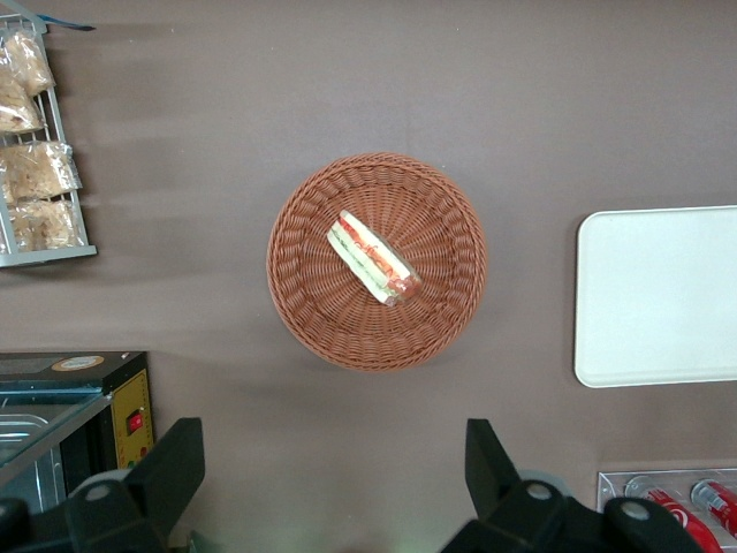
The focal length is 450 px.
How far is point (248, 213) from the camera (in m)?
0.620
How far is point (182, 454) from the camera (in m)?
0.127
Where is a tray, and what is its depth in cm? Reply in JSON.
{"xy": [656, 290], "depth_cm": 64.7}
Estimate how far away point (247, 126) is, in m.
0.601
